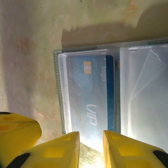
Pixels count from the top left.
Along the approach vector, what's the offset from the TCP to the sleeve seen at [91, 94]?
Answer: 3.8 cm
